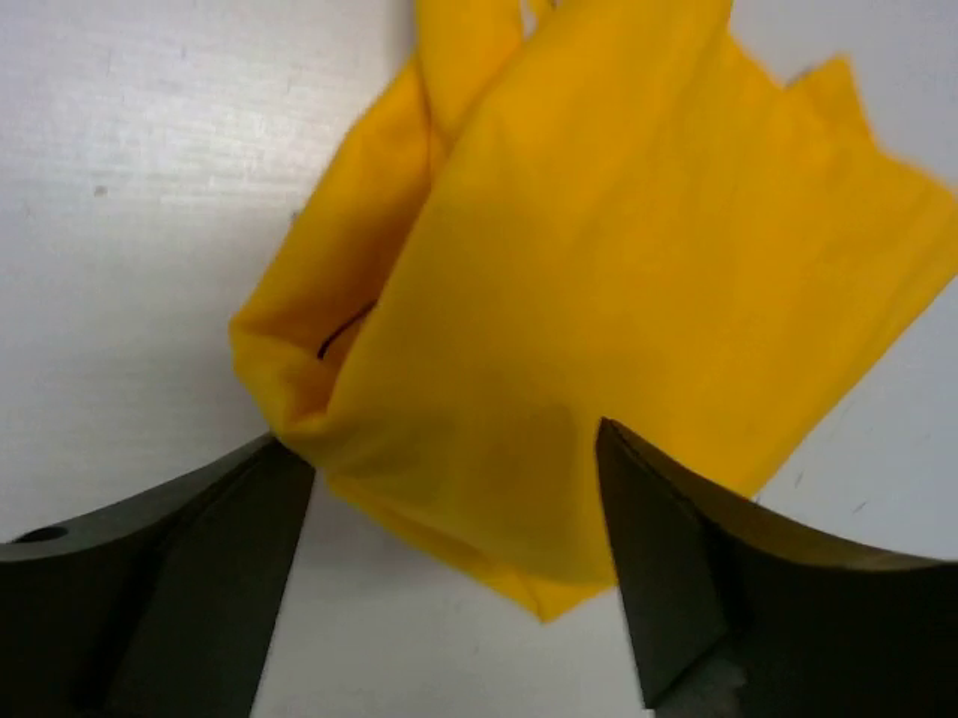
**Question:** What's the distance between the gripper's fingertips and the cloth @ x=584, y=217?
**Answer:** around 8.0 cm

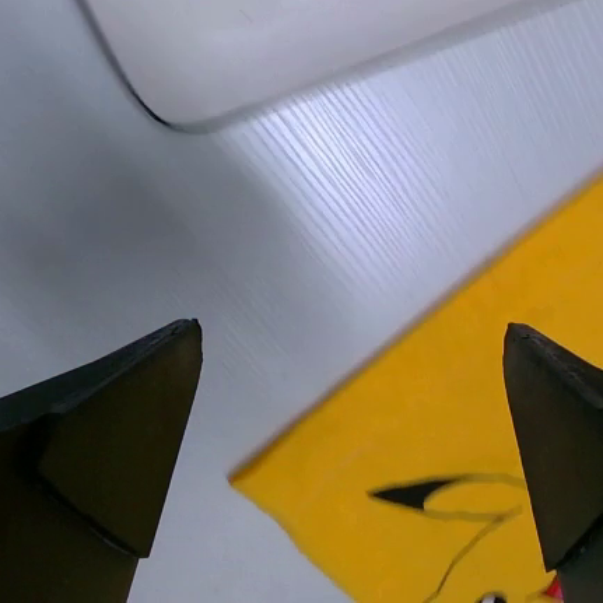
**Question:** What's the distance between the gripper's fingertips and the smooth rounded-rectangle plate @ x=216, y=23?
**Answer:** around 17.6 cm

